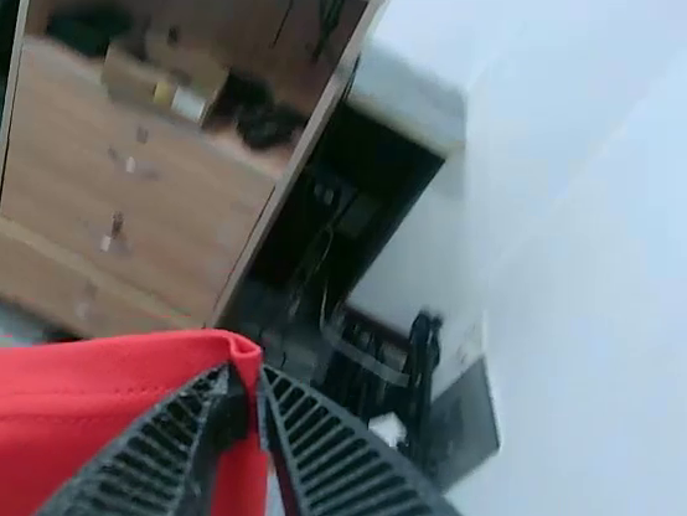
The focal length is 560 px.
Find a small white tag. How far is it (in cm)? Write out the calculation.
Pixel: (186, 104)
Endpoints: (174, 97), (203, 110)
Size in pixels = sqrt((203 - 174)^2 + (110 - 97)^2) = 32 px
Real size: about 4.9 cm
Depth = focal length * real size / size in pixels = 560 * 4.9 / 32 = 85.8 cm
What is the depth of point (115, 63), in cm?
87.5
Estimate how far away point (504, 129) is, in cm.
133.0
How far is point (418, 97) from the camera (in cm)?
127.7
